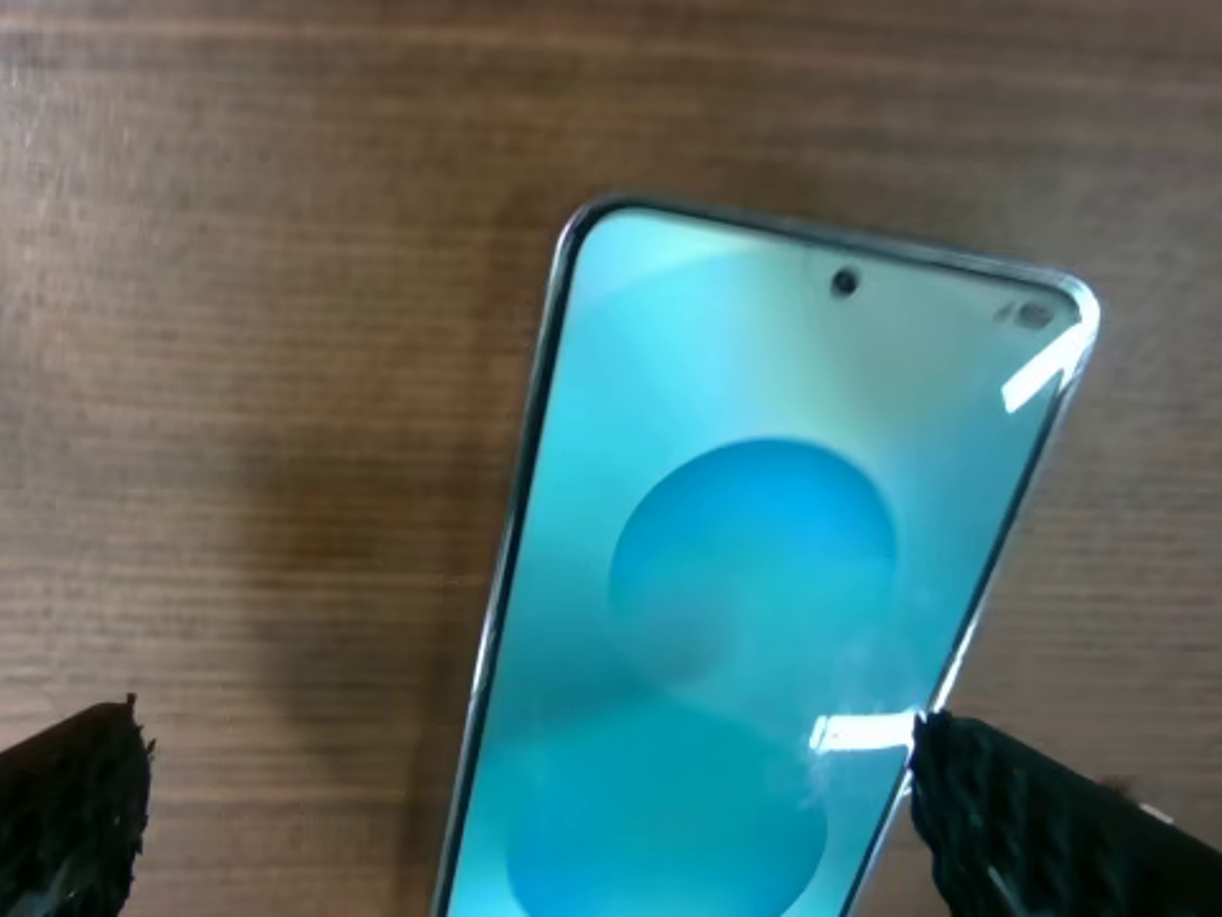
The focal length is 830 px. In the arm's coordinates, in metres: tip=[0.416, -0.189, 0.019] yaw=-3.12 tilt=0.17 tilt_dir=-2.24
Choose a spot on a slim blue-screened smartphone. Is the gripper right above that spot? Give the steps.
Slim blue-screened smartphone: pixel (803, 380)
Spot straight below the gripper: (522, 652)
Offset right in the image ≈ 0.036 m
Offset up in the image ≈ 0.039 m
Image right, in the arm's axes = (cos(yaw), sin(yaw)) = (cos(-3.12), sin(-3.12)) = (-1.000, -0.022)
Image up, in the arm's axes = (-sin(yaw), cos(yaw)) = (0.022, -1.000)
Move = offset right × image right + offset up × image up = 0.036 × (-1.000, -0.022) + 0.039 × (0.022, -1.000) = (-0.035, -0.040) m
Goal = tip + move = (0.416, -0.189) + (-0.035, -0.040) = (0.381, -0.229) m
Distance to move = √((-0.035)² + (-0.040)²) = 0.053 m
Lined up (within 0.02 m)? 0.053 ≥ 0.02, so no
